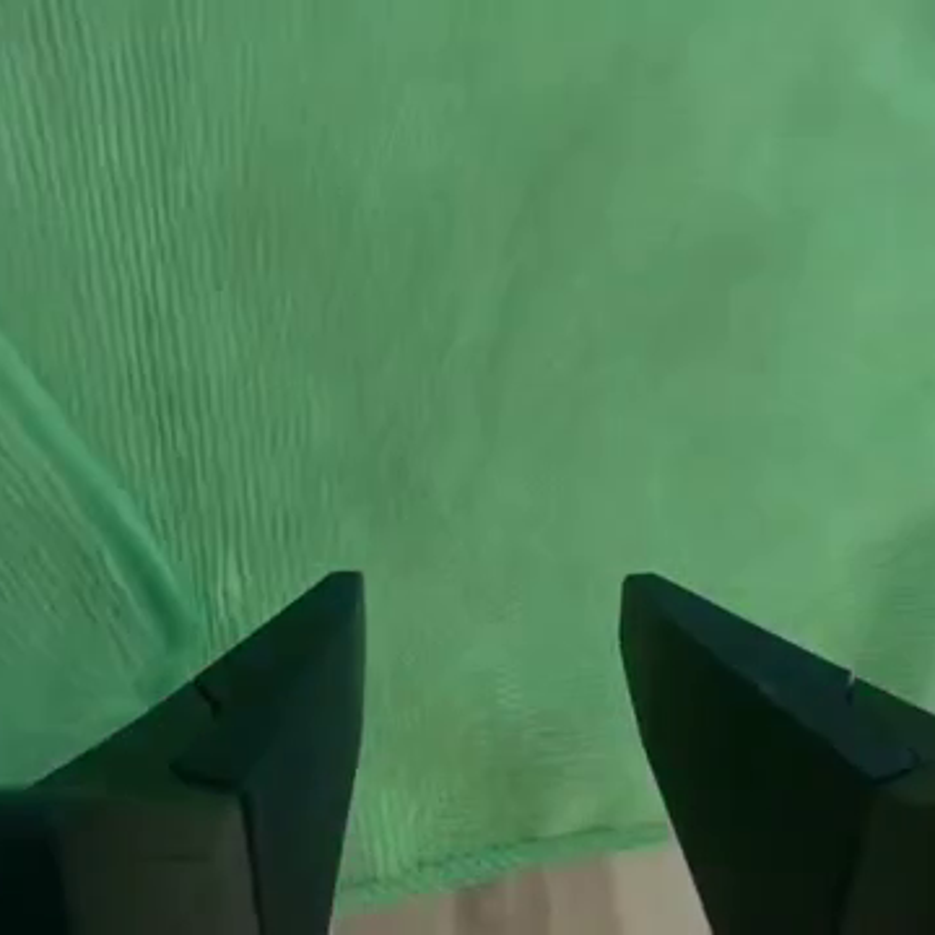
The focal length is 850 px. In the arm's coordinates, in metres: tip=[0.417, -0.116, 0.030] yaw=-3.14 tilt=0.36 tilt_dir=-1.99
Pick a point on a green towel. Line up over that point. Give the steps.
Green towel: pixel (154, 307)
Going straight down, the gripper lands at: (462, 568)
Gap right in the picture ≈ -0.051 m
Gap up in the picture ≈ 0.043 m
Picture right, in the arm's axes = (cos(yaw), sin(yaw)) = (cos(-3.14), sin(-3.14)) = (-1.000, -0.002)
Picture up, in the arm's axes = (-sin(yaw), cos(yaw)) = (0.002, -1.000)
Move = gap right * picture right + gap up * picture up = -0.051 * (-1.000, -0.002) + 0.043 * (0.002, -1.000) = (0.051, -0.043) m
Goal = tip + move = (0.417, -0.116) + (0.051, -0.043) = (0.468, -0.159) m
Length of the move = sqrt(0.051^2 + (-0.043)^2) = 0.067 m
Lined up before moving (within 0.02 m)? 0.067 >= 0.02, so no
